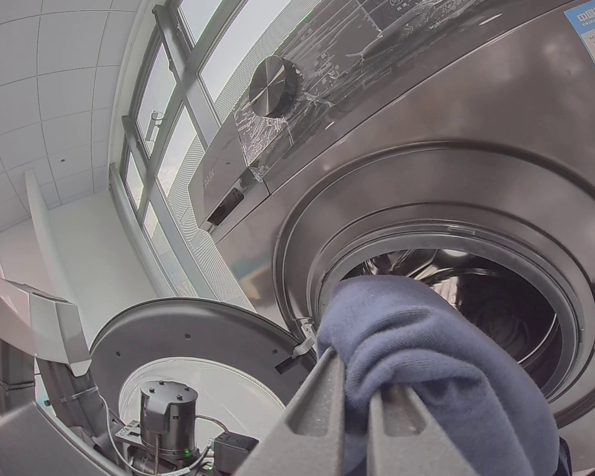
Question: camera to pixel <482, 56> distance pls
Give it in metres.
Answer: About 0.093 metres.

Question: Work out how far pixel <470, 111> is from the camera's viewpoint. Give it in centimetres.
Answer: About 11.5 centimetres.

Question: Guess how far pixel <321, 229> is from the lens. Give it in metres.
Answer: About 0.257 metres.

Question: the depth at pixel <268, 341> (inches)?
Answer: About 13.2 inches.

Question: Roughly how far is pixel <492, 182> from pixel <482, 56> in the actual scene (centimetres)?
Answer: About 9.1 centimetres.

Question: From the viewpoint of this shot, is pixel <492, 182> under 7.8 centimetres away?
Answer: No.

